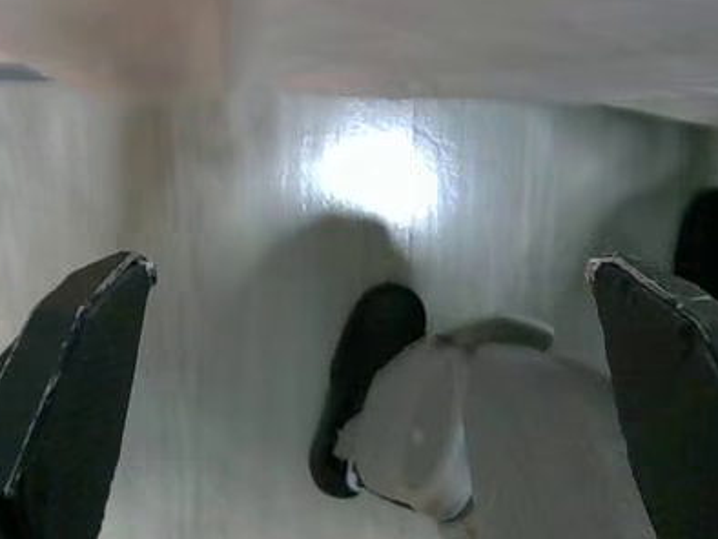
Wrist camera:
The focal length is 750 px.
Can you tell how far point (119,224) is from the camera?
62.3 centimetres
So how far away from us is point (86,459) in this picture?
8.3 centimetres
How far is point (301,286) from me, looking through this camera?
64.9 centimetres
